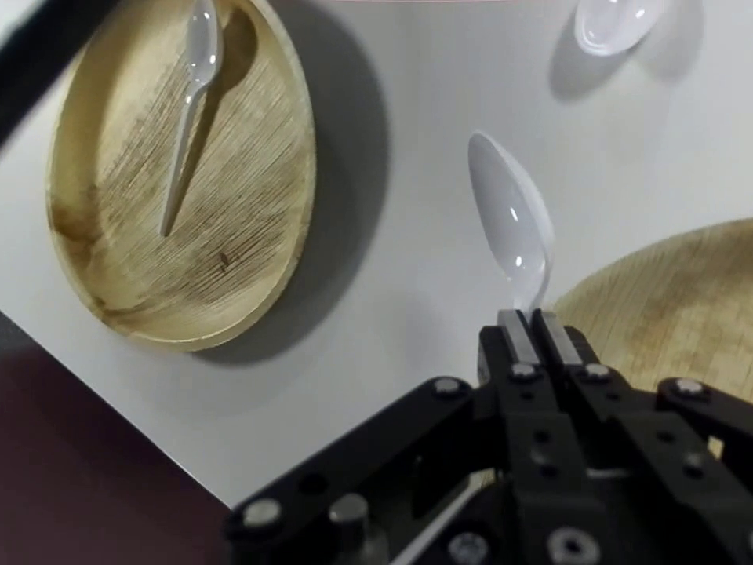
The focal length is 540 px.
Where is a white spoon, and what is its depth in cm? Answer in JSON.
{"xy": [613, 22], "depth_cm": 25.5}
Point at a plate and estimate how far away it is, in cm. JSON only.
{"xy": [177, 289], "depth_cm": 38.4}
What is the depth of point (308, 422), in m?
0.345
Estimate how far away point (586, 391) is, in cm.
11.8
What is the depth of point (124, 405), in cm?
42.4
